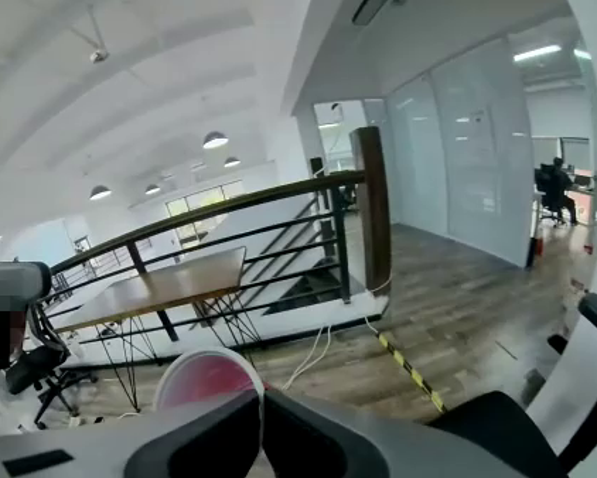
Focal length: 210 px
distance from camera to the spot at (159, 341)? 1.35m.
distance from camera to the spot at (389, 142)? 3.89m.
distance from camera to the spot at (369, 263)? 1.56m.
